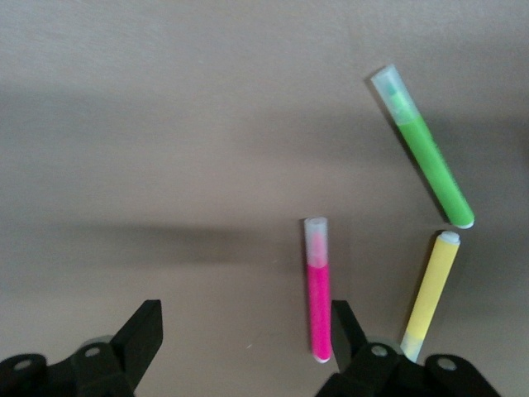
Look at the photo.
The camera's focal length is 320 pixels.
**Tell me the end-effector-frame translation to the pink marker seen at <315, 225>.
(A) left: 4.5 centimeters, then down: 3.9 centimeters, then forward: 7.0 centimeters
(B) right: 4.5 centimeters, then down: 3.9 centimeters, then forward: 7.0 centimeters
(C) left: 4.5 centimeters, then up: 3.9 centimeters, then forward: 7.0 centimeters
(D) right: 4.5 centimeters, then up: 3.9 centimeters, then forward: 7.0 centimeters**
D

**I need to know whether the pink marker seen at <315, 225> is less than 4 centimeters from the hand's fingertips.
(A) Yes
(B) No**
B

